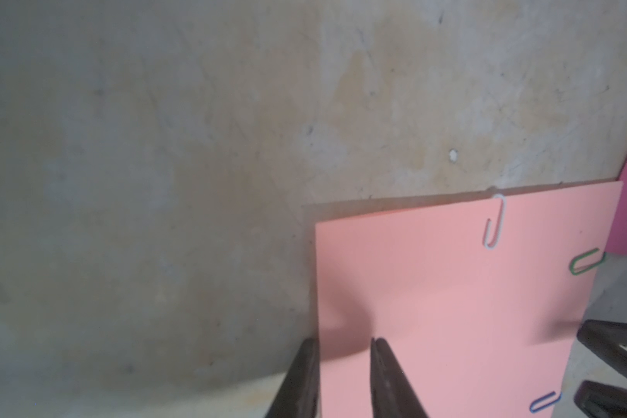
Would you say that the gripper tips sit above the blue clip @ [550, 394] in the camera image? Yes.
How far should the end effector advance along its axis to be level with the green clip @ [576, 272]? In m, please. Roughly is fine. 0.04 m.
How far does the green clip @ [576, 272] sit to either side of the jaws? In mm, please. 117 mm to the right.
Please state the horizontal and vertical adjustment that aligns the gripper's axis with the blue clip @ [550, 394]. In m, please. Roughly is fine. 0.13 m to the right; 0.08 m down.
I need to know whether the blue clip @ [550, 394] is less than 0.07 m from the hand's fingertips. No.
